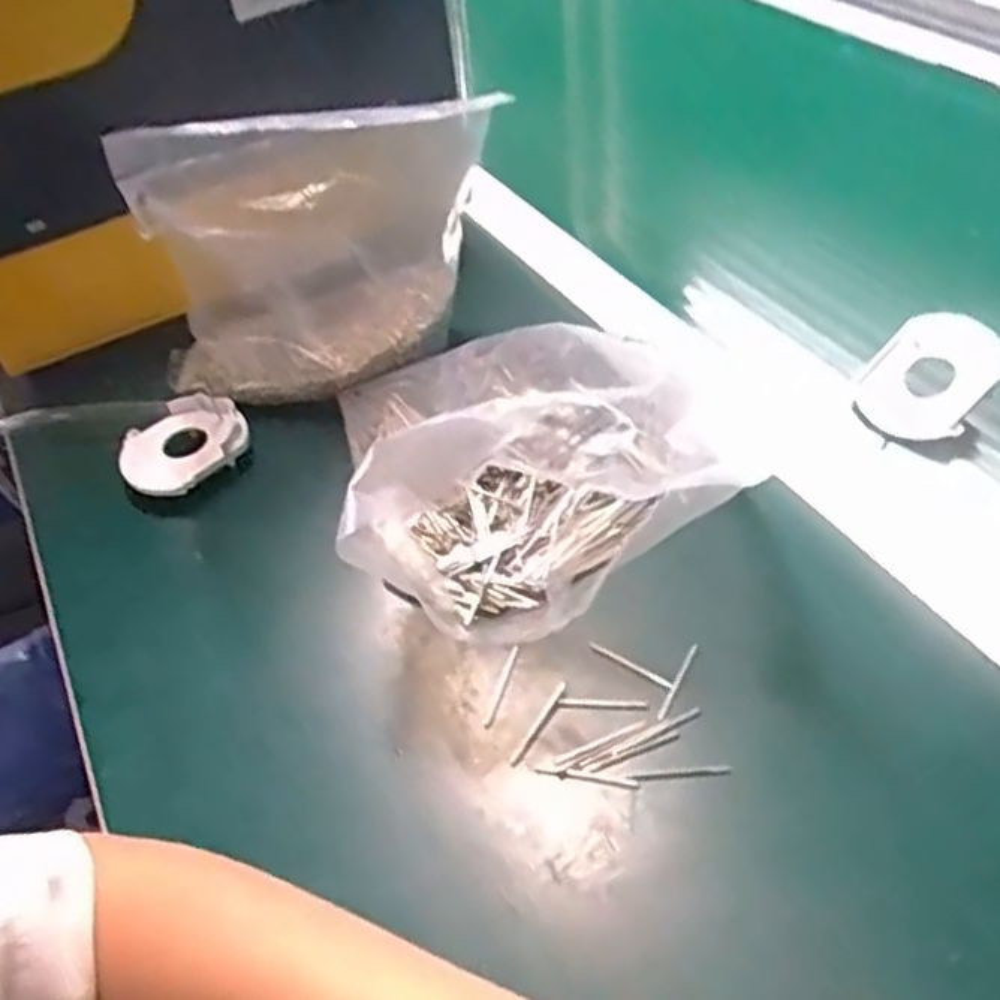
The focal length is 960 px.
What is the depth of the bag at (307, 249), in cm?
51.2
